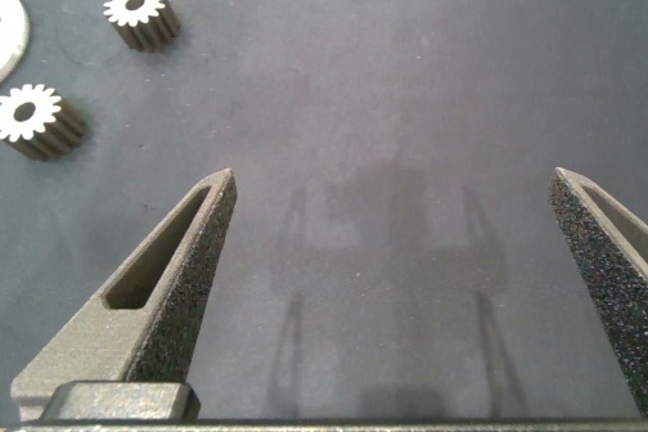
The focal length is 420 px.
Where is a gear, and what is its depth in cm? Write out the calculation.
Location: (140, 14)
Edges: (117, 29), (169, 3)
Span in pixels = sqrt((169 - 117)^2 + (29 - 3)^2) = 58 px
Actual span ≈ 3.9 cm
Distance = focal length * actual span / span in pixels = 420 * 3.9 / 58 = 28.2 cm
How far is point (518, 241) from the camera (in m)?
0.238
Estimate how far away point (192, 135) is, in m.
0.272
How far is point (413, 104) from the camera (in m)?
0.275
